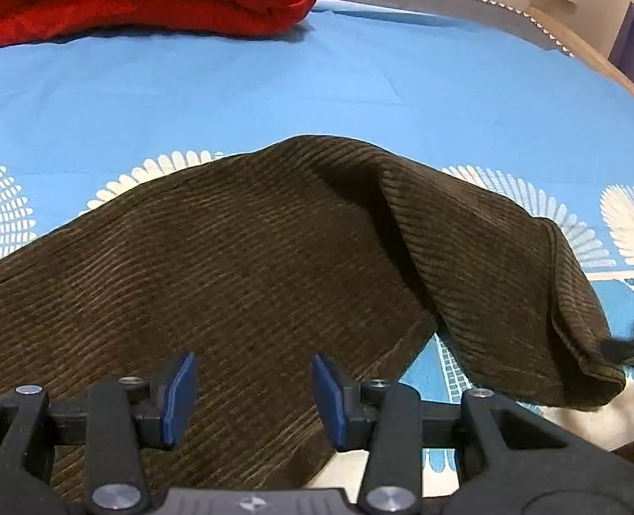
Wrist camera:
Q1. hey which is further back, the surface at [502, 264] or the surface at [354, 81]
A1. surface at [354, 81]

Q2. The surface at [411, 52] — depth? Answer in cm.
A2. 73.4

Q3. Tell me the distance between the camera and the surface at [472, 267]. Answer in cm.
A3. 36.3

Q4. Given the surface at [301, 304] and the surface at [188, 103], return the one farther from the camera.
A4. surface at [188, 103]

Q5. Let me know the depth of the surface at [415, 78]. Answer in cm.
A5. 66.8

